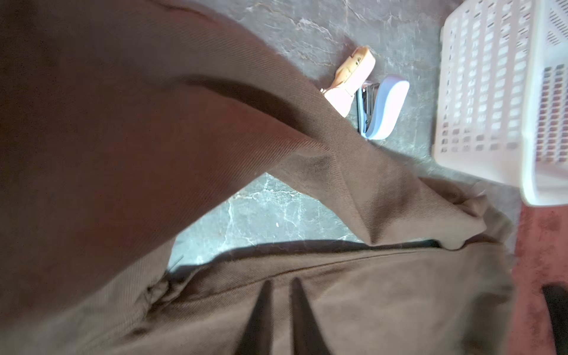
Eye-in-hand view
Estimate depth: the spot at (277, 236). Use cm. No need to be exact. 19 centimeters
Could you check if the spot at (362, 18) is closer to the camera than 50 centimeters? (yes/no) yes
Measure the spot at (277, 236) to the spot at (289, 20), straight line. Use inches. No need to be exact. 7 inches
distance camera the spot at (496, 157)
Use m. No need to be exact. 0.21 meters
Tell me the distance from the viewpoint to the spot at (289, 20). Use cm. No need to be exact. 19 centimeters
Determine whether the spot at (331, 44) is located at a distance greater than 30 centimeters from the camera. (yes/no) no
